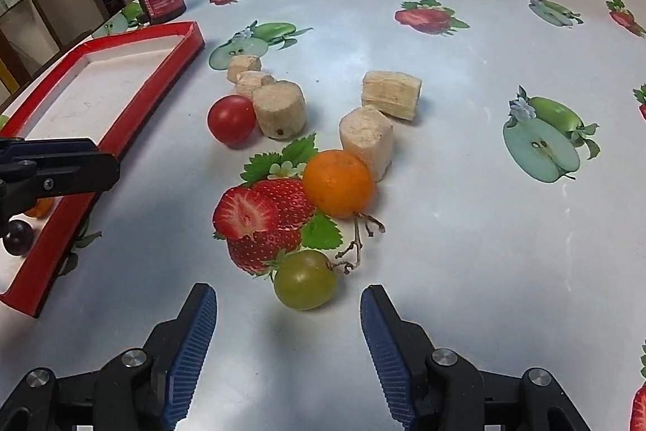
Question: Width of the small orange near <337, 183> please.
Answer: 1.4 inches

Question: I want to know how far the dark round fruit near <18, 238> is from the camera.
Answer: 7.8 inches

Question: Tell me the distance from the camera to the small orange near <337, 183>.
Answer: 6.3 inches

